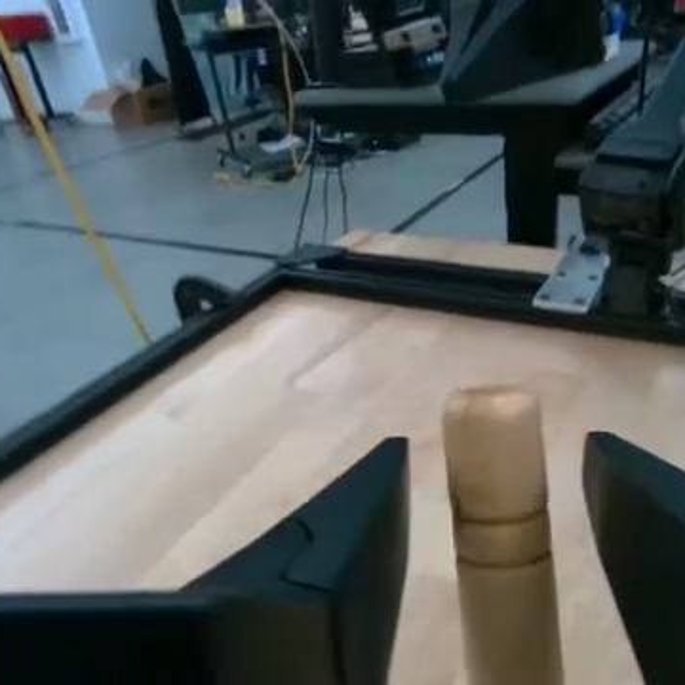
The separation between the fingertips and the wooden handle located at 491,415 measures 12 millimetres.
